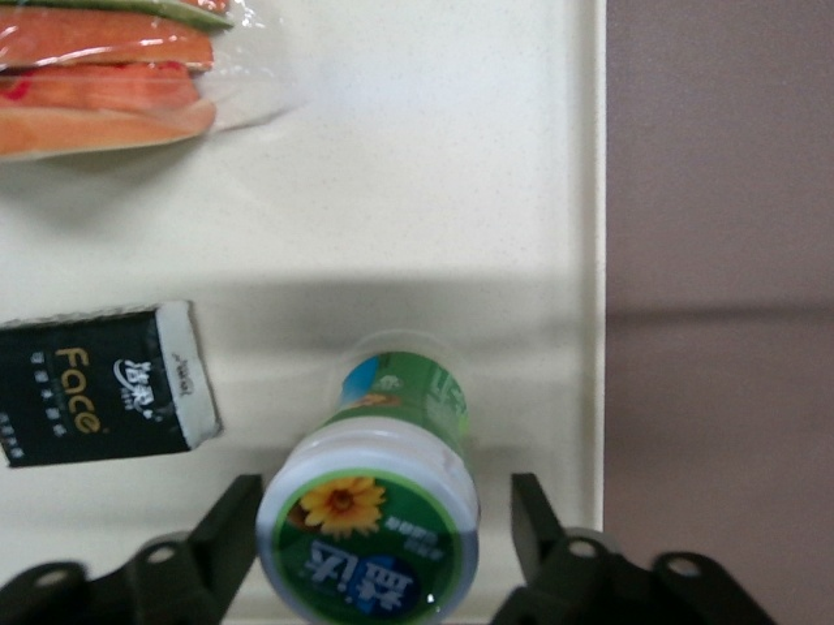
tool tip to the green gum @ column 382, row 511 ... 4.0 cm
